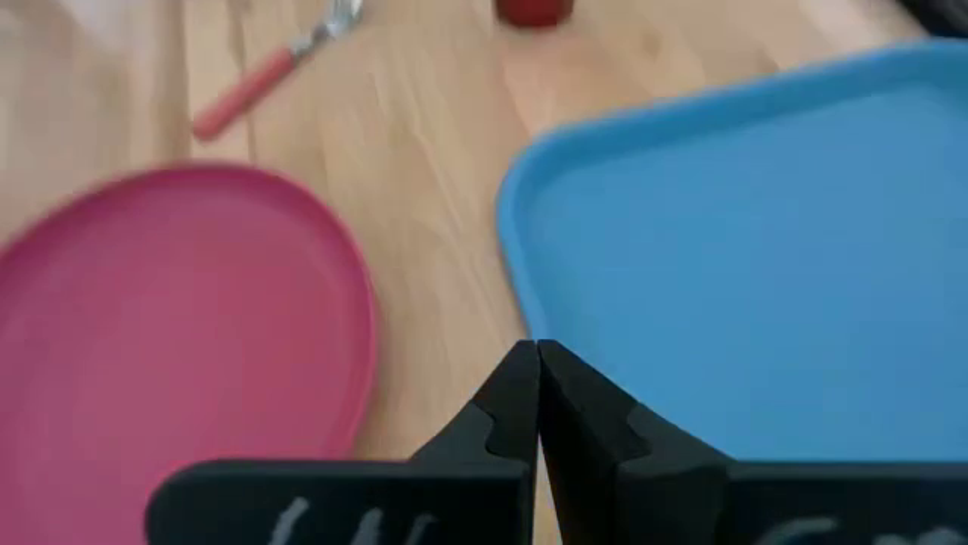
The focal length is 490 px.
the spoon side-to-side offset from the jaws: Left: 0.165 meters.
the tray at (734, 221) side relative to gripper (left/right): Right.
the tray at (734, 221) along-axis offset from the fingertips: 0.190 meters.
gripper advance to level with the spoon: 0.304 meters.
